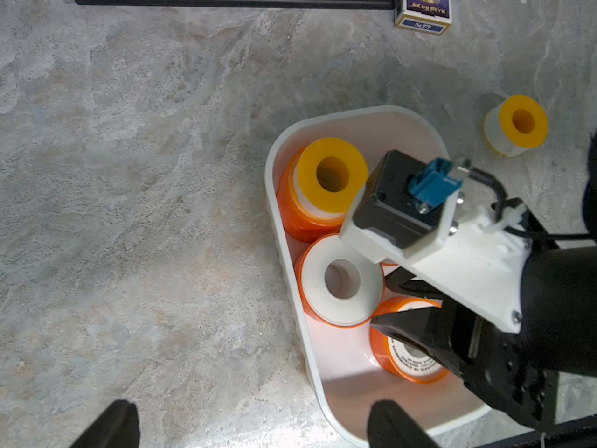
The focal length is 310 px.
Q1. Relative to my gripper, is the white storage box @ (278, 221) on the left or the right?
A1. right

Q2. How far does the hand have to reach forward to get level with the white storage box @ (278, 221), in inches? Just the number.
A2. 6.4

